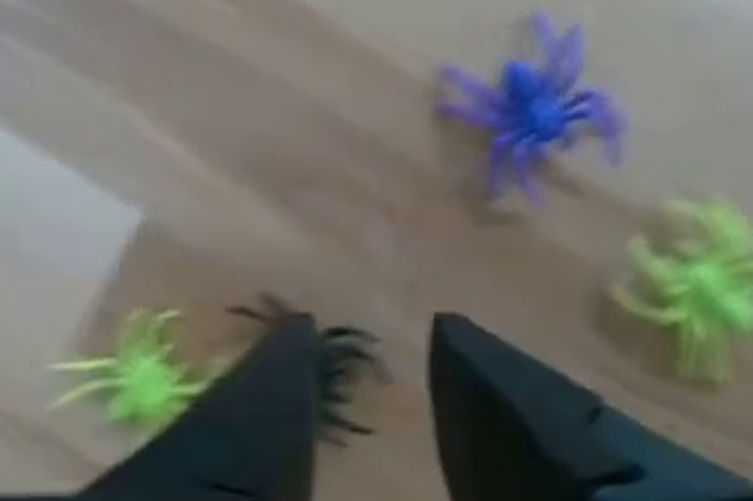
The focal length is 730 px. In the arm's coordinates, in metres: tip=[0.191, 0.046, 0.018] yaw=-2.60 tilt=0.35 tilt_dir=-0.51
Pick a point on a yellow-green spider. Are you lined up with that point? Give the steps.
Yellow-green spider: at (715, 295)
Spot straight below the gripper: (397, 303)
Error right in the picture ~ 0.058 m
Error up in the picture ~ 0.004 m
Picture right, in the arm's axes = (cos(yaw), sin(yaw)) = (cos(-2.60), sin(-2.60)) = (-0.857, -0.516)
Picture up, in the arm's axes = (-sin(yaw), cos(yaw)) = (0.516, -0.857)
Move = error right * picture right + error up * picture up = 0.058 * (-0.857, -0.516) + 0.004 * (0.516, -0.857) = (-0.048, -0.033) m
Target = tip + move = (0.191, 0.046) + (-0.048, -0.033) = (0.143, 0.013) m
Distance to move = sqrt((-0.048)**2 + (-0.033)**2) = 0.058 m
Lined up (within 0.02 m)? 0.058 >= 0.02, so no
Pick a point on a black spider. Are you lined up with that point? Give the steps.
Black spider: at (347, 340)
Spot straight below the gripper: (397, 303)
Error right in the picture ~ -0.009 m
Error up in the picture ~ -0.007 m
Picture right, in the arm's axes = (cos(yaw), sin(yaw)) = (cos(-2.60), sin(-2.60)) = (-0.857, -0.516)
Picture up, in the arm's axes = (-sin(yaw), cos(yaw)) = (0.516, -0.857)
Move = error right * picture right + error up * picture up = -0.009 * (-0.857, -0.516) + (-0.007) * (0.516, -0.857) = (0.004, 0.011) m
Target = tip + move = (0.191, 0.046) + (0.004, 0.011) = (0.195, 0.057) m
Distance to move = sqrt(0.004**2 + 0.011**2) = 0.012 m
Lined up (within 0.02 m)? 0.012 < 0.02, so yes
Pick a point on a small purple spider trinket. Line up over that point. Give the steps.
Small purple spider trinket: at (531, 108)
Spot straight below the gripper: (397, 303)
Error right in the picture ~ 0.025 m
Error up in the picture ~ 0.038 m
Picture right, in the arm's axes = (cos(yaw), sin(yaw)) = (cos(-2.60), sin(-2.60)) = (-0.857, -0.516)
Picture up, in the arm's axes = (-sin(yaw), cos(yaw)) = (0.516, -0.857)
Move = error right * picture right + error up * picture up = 0.025 * (-0.857, -0.516) + 0.038 * (0.516, -0.857) = (-0.002, -0.045) m
Target = tip + move = (0.191, 0.046) + (-0.002, -0.045) = (0.189, 0.001) m
Distance to move = sqrt((-0.002)**2 + (-0.045)**2) = 0.045 m
Lined up before moving (within 0.02 m)? 0.045 >= 0.02, so no
